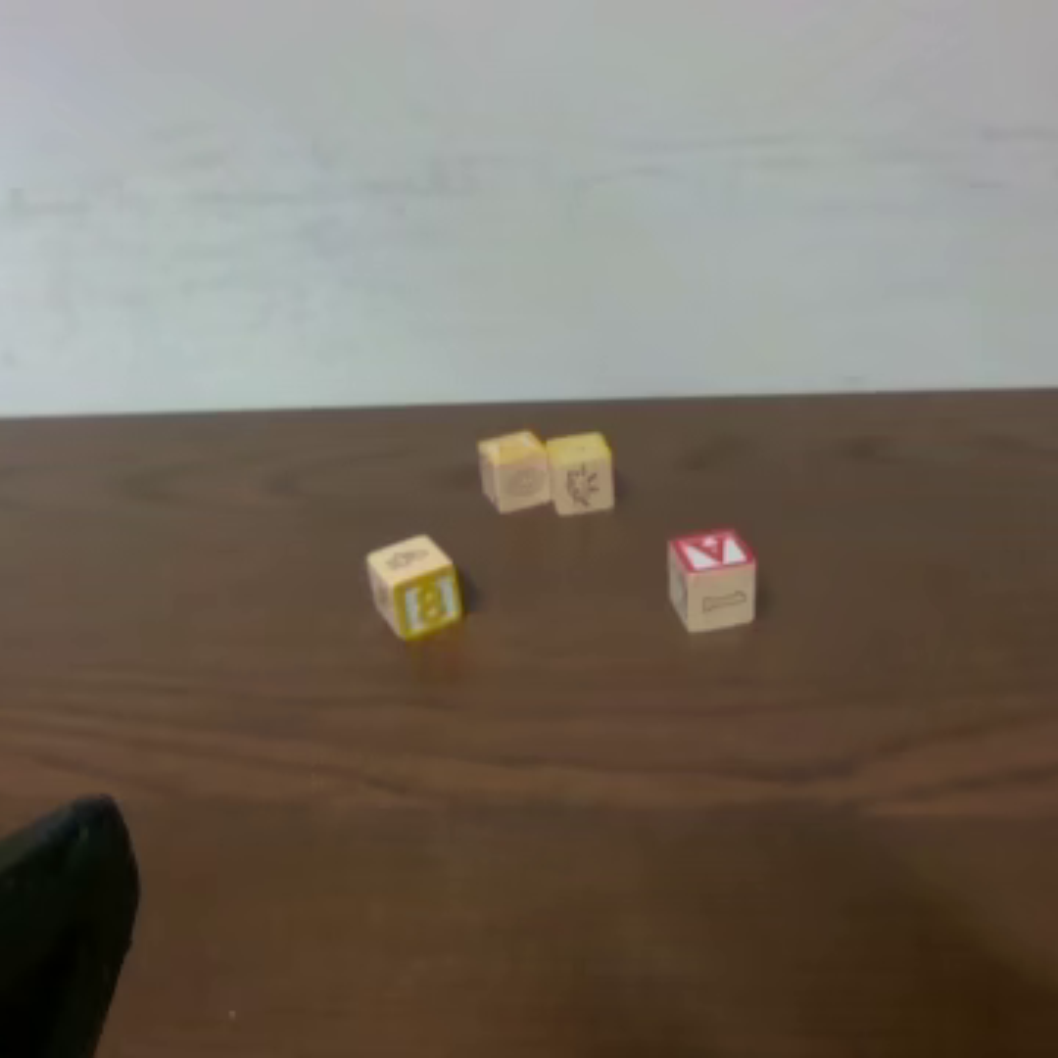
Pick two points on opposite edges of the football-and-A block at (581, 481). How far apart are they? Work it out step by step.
Physical size ≈ 3.9 cm
Opposite edges: (577, 437), (585, 513)
Size in the image = sqrt((585 - 577)^2 + (513 - 437)^2) = 76 px
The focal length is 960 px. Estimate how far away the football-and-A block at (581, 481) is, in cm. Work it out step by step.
Depth = focal length * physical size / size in the image = 960 * 3.9 / 76 = 49.3 cm
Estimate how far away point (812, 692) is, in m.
0.36
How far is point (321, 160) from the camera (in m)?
0.56
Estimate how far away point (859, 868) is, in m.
0.29
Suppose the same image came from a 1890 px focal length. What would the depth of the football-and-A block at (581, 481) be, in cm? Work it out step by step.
Depth = focal length * physical size / size in the image = 1890 * 3.9 / 76 = 97.0 cm
